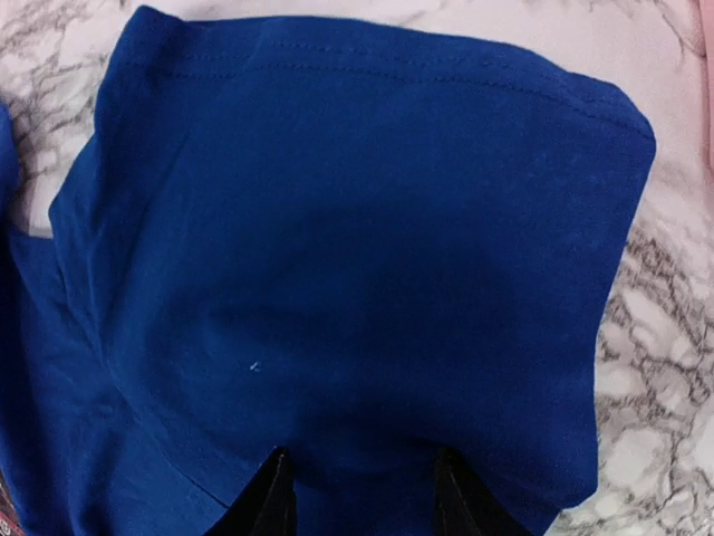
point <210, 17> camera range (cm) ... 11
point <256, 230> range from camera (cm) ... 10
measured depth of point <359, 221> (cm) ... 10
estimated depth of point <39, 261> (cm) ... 11
point <598, 76> range from camera (cm) ... 9
depth reading for point <553, 128> (cm) ... 9
